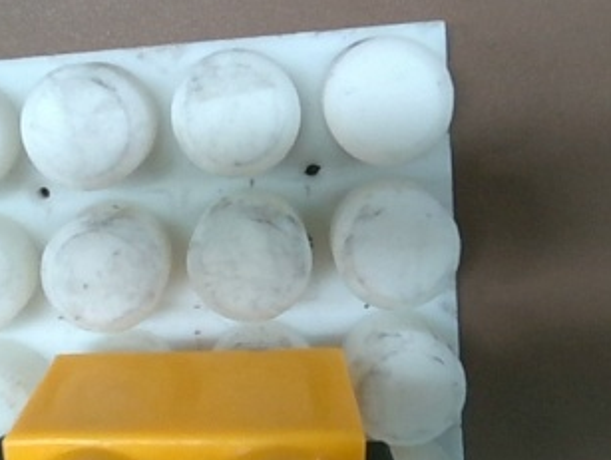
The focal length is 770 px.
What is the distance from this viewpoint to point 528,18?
18.0 centimetres

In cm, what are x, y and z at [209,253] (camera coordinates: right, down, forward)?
(-2.1, 0.5, 16.7)

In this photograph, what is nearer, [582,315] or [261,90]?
[261,90]

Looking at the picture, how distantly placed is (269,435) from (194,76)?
73 mm

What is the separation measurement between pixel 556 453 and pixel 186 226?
0.111 m

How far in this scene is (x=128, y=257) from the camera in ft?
0.542

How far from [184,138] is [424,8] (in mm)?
64

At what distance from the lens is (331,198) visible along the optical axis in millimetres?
183

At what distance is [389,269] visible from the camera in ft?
0.556

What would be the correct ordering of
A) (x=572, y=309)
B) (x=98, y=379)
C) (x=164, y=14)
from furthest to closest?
1. (x=572, y=309)
2. (x=164, y=14)
3. (x=98, y=379)

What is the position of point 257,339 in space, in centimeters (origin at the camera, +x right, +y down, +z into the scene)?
(-1.1, 2.5, 17.9)

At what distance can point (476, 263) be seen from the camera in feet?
0.634

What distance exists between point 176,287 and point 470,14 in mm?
94

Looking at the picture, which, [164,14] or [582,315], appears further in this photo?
[582,315]

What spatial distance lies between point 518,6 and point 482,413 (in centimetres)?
10.0

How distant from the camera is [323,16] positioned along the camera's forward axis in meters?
0.177

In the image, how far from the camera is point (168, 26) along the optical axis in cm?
17.6

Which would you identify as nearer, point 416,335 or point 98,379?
point 98,379

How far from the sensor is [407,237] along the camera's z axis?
0.553ft

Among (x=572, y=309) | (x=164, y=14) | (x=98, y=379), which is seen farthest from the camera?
(x=572, y=309)

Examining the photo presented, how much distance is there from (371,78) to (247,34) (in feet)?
0.114

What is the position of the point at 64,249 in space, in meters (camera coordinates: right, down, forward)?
(-0.052, 0.004, 0.164)

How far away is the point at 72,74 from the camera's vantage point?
0.156 metres
